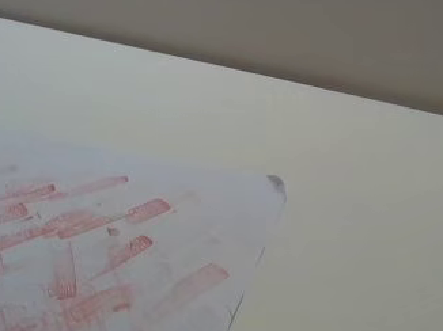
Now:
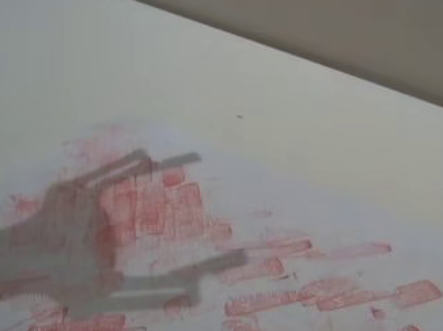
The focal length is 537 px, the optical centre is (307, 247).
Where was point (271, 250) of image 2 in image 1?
[15, 198]
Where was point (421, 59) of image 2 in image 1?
[151, 14]
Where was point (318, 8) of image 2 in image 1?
out of view
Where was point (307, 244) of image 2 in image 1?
[51, 188]
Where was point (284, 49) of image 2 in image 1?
[31, 21]
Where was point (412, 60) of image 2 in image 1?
[144, 16]
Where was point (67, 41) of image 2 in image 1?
out of view
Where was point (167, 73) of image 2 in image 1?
out of view
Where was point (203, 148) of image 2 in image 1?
out of view
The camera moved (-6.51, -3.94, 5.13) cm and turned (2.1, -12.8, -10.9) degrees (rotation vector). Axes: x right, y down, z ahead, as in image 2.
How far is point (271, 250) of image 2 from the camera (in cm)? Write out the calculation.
In image 1: (15, 198)
Lens distortion: small
Without the rotation = (15, 198) rotated by (-2.1, 12.8, 10.9) degrees = (167, 182)
Shift in x = 167 − 271 = -104 px
Pixels from centre = 167 − 307 = -140 px
Depth = (focal length × move right − pixels from centre × move ahead) ÷ shift = (537 × (-6.51) − (-140) × 5.13) ÷ (-104) = (-3495.87 − (-718.2)) ÷ (-104) = -2777.67 ÷ (-104) = 26.7 cm
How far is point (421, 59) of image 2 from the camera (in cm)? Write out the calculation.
In image 1: (151, 14)
Lens distortion: small
Without the rotation = (151, 14) rotated by (-2.1, 12.8, 10.9) degrees = (318, 30)
Shift in x = 318 − 421 = -103 px
Pixels from centre = 318 − 307 = 11 px
Depth = (focal length × move right − pixels from centre × move ahead) ÷ shift = (537 × (-6.51) − 11 × 5.13) ÷ (-103) = (-3495.87 − 56.43) ÷ (-103) = -3552.3 ÷ (-103) = 34.5 cm
